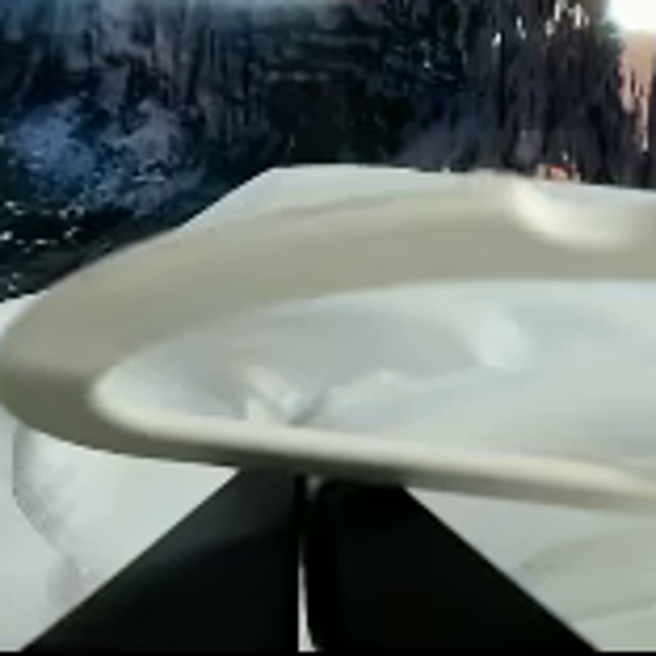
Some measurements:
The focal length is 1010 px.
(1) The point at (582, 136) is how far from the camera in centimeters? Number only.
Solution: 38.7
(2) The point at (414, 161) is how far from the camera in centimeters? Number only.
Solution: 35.0
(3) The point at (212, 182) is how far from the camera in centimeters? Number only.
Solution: 31.4
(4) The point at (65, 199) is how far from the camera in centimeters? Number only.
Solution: 29.2
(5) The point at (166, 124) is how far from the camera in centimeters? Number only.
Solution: 30.6
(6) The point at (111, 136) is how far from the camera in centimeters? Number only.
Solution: 29.8
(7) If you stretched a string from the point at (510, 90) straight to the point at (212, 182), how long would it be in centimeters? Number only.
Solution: 12.4
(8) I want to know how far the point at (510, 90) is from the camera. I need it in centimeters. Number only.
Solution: 37.0
